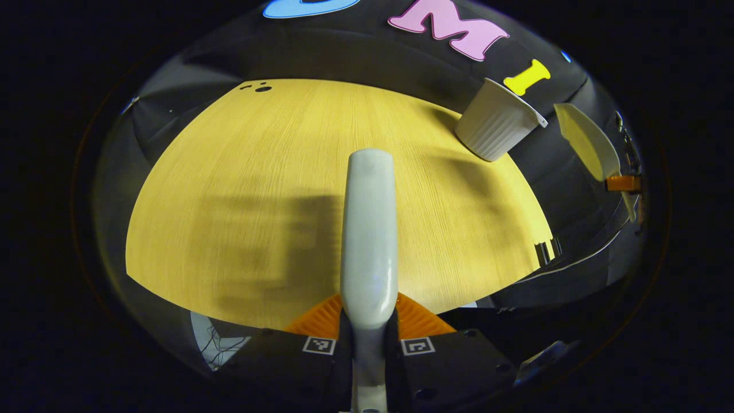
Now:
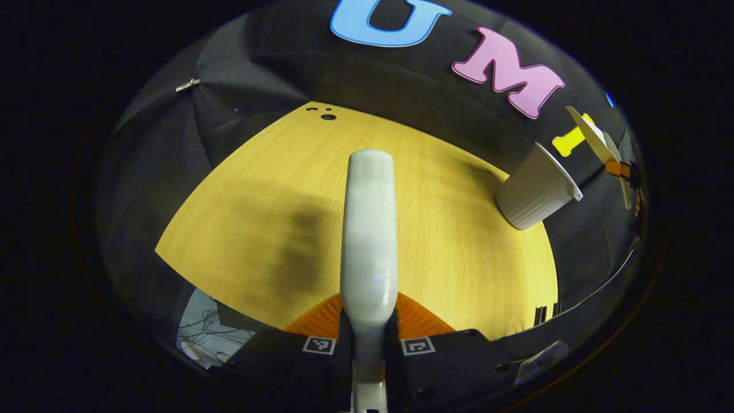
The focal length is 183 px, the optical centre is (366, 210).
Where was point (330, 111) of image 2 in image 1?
[265, 84]
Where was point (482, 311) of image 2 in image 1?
[482, 262]
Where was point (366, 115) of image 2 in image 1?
[302, 81]
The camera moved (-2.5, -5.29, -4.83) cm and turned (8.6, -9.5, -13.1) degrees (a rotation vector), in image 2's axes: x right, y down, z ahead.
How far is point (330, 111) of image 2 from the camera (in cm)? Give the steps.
Same point in image 1: (265, 84)
Lens distortion: too large to triangulate
Depth by eye ≈ 52.8 cm
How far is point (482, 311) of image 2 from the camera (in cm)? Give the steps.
Same point in image 1: (482, 262)
Lens distortion: too large to triangulate
Depth by eye ≈ 24.4 cm
